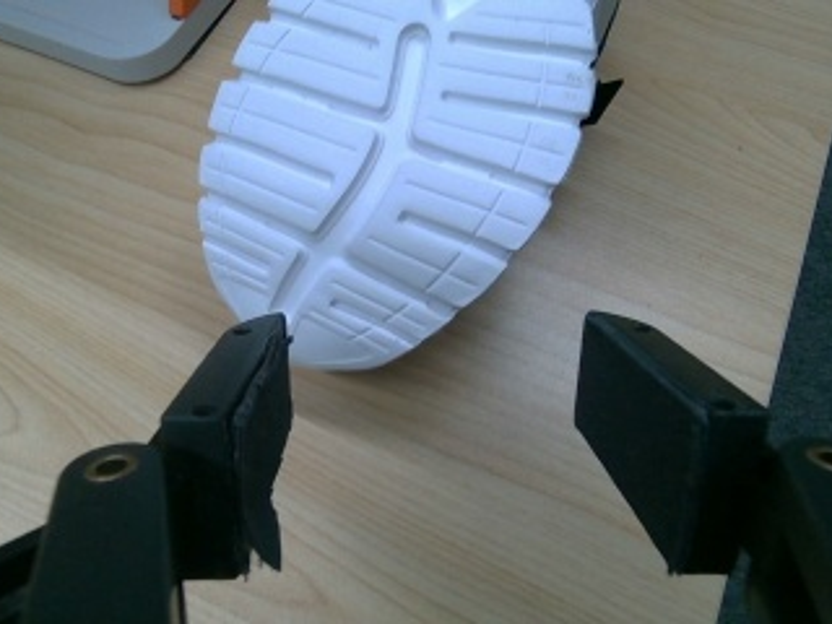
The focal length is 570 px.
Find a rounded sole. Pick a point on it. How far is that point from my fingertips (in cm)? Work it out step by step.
Where the fingertips would meet: pixel (431, 344), depth ~ 11.2 cm
Rounded sole: pixel (401, 157), depth ~ 14.9 cm
Ahead = object depth - fingertip depth = 14.9 - 11.2 = 3.7 cm
Right of the fingertips ~ -0.5 cm
Down from the fingertips ~ -4.7 cm
Distance = sqrt(ahead**2 + right**2 + down**2) = sqrt(3.7**2 + (-0.5)**2 + (-4.7)**2) = 6.0 cm
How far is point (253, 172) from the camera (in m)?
0.16
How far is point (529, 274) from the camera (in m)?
0.20
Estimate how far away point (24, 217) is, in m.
0.22
